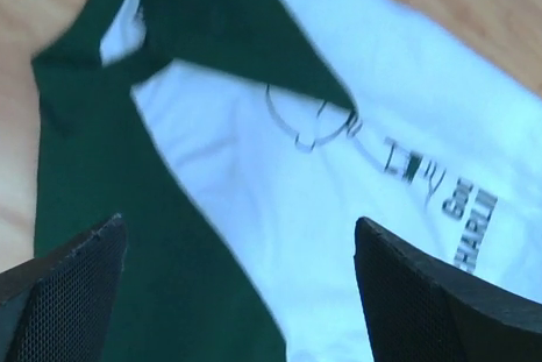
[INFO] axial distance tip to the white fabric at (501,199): 21.0 cm.
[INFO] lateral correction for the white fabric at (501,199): Right 28.1 cm.
